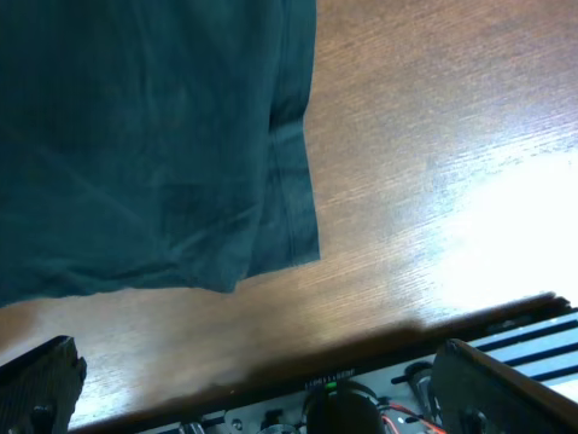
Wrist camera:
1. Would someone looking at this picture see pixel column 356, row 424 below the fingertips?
Yep.
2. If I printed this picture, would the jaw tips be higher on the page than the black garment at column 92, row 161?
Nope.
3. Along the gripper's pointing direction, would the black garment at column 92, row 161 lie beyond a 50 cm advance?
Nope.
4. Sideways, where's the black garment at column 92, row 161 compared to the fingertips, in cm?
Left by 13.5 cm.
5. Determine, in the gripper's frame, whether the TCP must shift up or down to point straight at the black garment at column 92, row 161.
Down.
